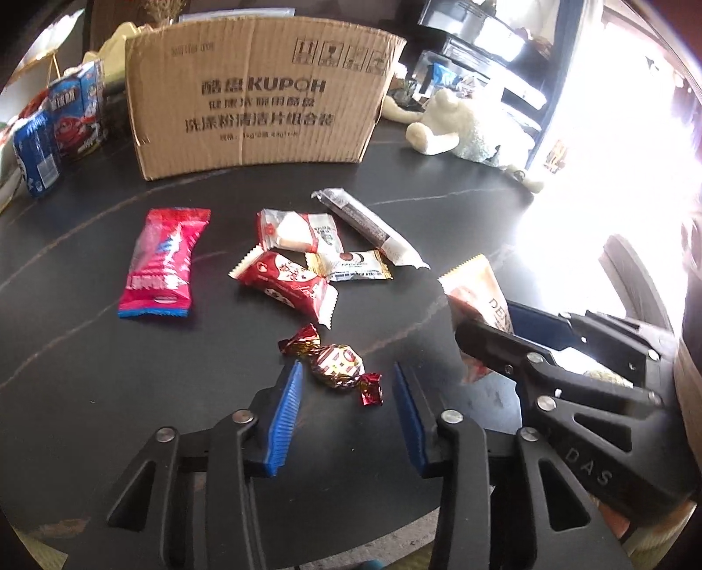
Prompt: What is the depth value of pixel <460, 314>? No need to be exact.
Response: 0.13 m

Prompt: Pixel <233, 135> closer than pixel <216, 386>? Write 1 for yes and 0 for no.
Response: 0

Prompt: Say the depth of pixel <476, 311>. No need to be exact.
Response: 0.13 m

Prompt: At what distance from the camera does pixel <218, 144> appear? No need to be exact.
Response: 0.19 m

